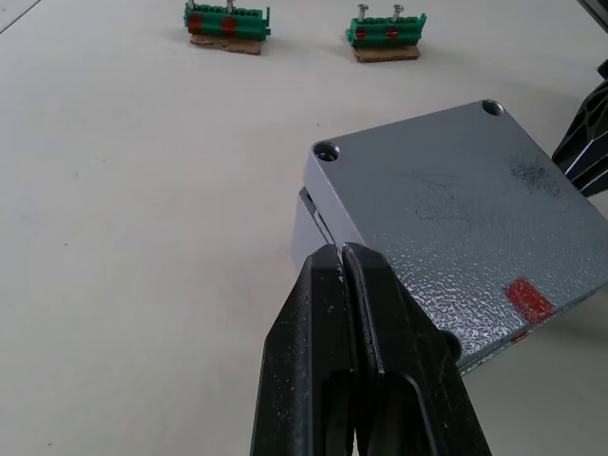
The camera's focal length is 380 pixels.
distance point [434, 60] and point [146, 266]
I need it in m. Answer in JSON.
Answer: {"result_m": 0.211}
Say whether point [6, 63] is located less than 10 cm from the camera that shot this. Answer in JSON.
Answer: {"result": false}
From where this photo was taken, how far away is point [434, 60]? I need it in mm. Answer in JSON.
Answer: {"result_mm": 238}
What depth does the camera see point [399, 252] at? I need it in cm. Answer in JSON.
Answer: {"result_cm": 10.0}
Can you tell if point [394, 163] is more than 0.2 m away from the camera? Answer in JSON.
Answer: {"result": false}
